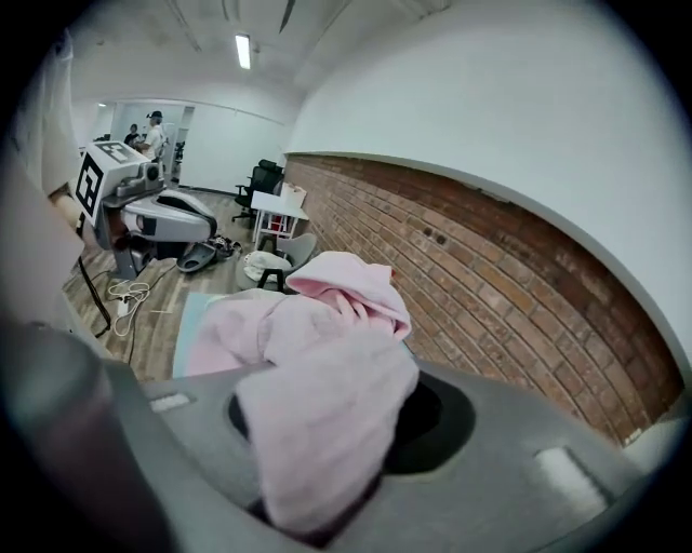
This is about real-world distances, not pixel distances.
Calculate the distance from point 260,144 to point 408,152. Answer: Approximately 431.7 centimetres.
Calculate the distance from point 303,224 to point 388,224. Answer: Approximately 132.4 centimetres.
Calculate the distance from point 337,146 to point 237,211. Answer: Approximately 275.3 centimetres.
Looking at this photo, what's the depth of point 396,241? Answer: Roughly 77.2 centimetres from the viewpoint.
